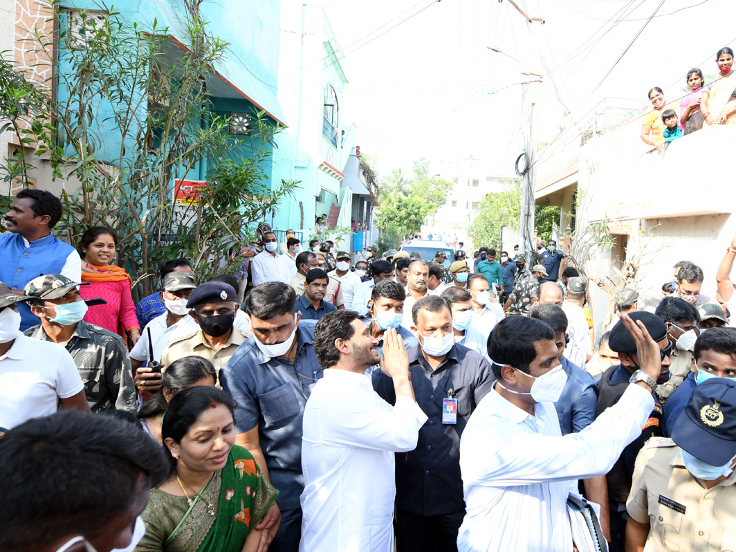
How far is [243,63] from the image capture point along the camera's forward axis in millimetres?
11227

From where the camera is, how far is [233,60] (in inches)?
416

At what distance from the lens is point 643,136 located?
10.6 m

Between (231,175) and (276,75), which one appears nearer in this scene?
(231,175)

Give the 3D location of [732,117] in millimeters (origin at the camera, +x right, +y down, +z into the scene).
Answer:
(5776, -2501, 8369)

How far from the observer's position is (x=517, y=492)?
2086 mm

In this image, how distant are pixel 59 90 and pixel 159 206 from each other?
2.57m

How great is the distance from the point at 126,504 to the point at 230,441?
3.55 ft

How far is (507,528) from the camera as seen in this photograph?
2081 millimetres

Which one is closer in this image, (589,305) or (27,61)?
(27,61)

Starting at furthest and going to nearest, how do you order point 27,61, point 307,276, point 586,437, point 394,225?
point 394,225 → point 27,61 → point 307,276 → point 586,437

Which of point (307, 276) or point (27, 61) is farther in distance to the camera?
point (27, 61)

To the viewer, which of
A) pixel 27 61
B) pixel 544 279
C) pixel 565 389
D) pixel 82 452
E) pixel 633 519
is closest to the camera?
pixel 82 452

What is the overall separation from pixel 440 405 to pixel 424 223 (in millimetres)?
40991

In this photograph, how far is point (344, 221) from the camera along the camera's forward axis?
26.0m

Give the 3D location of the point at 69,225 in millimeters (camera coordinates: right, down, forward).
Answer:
(-3020, -515, 5490)

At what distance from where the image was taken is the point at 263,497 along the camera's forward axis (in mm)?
2327

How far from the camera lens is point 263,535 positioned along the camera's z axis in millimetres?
2298

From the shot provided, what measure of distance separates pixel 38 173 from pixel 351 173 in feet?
69.6

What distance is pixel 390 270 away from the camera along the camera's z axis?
7.73m

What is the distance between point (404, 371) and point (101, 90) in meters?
5.12

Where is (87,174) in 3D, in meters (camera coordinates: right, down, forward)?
(-2.80, -1.01, 5.42)

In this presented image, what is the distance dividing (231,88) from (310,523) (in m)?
9.59
